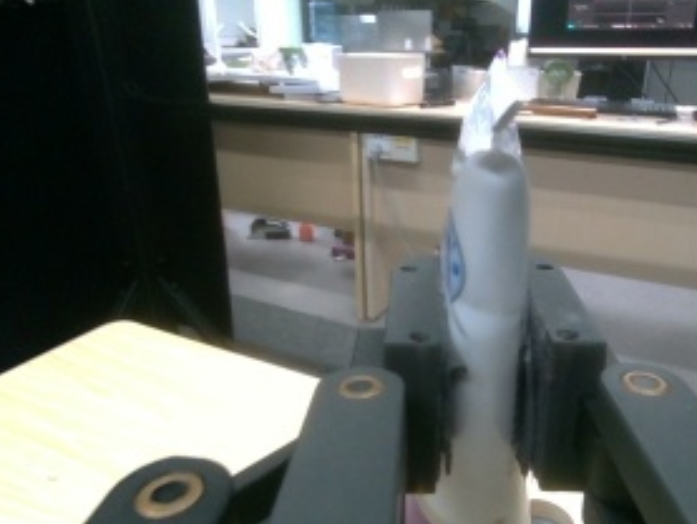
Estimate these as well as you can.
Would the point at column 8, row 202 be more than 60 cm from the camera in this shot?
Yes

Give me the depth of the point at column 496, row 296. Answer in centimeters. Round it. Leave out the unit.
8

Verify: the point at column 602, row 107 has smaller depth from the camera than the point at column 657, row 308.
Yes

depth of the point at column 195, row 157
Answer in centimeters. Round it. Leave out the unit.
140

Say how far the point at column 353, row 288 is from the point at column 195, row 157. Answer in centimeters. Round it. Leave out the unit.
93

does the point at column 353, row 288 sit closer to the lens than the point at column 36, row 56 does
No

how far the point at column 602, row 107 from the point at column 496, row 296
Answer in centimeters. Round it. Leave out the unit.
162

